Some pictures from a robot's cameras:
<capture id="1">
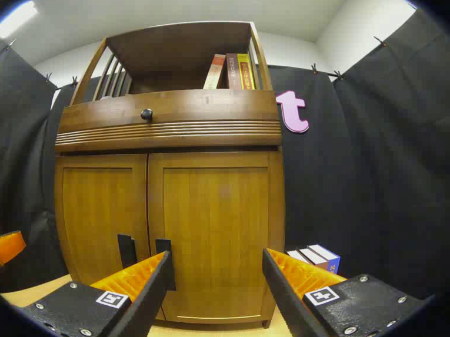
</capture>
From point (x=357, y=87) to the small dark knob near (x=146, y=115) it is 1263 mm.
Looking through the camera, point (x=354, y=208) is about 882 mm away.
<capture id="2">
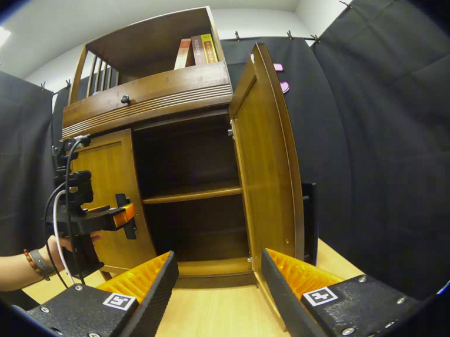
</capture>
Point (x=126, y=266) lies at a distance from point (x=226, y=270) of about 337 mm.
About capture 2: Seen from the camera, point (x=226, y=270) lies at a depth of 526 mm.
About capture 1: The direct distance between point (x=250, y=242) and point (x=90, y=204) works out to 380 mm.
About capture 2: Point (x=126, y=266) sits 495 mm from the camera.
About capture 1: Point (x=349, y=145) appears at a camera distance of 947 mm.
